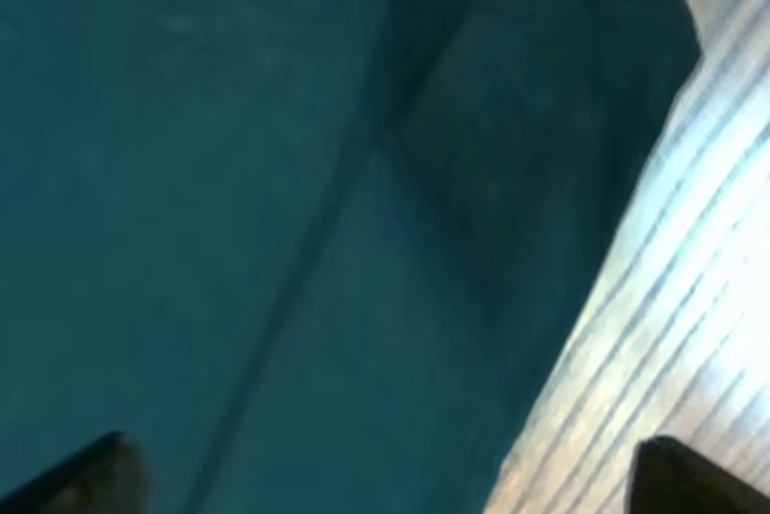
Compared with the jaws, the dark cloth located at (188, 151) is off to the left.
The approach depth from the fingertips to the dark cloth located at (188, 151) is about 142 mm.
